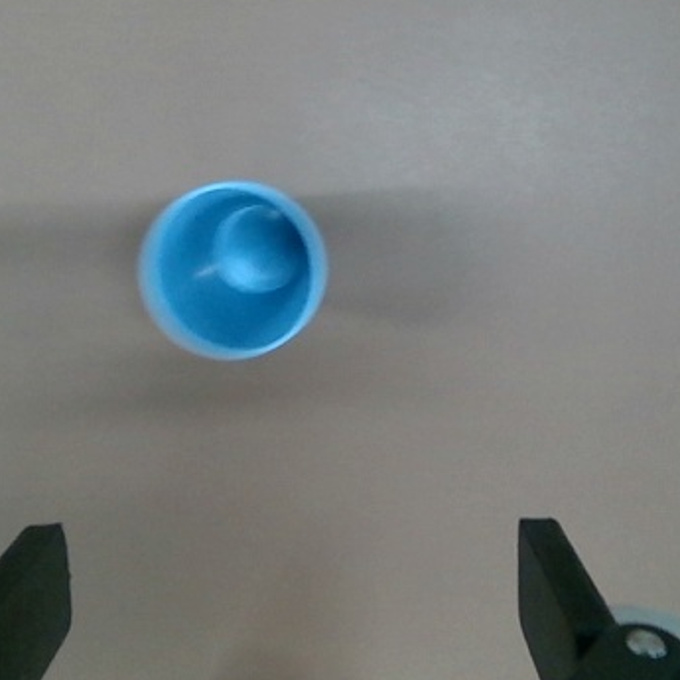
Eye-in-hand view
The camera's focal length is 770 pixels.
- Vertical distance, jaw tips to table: 29.5 centimetres
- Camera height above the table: 45.0 centimetres
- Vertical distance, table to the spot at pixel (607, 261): 0.0 centimetres
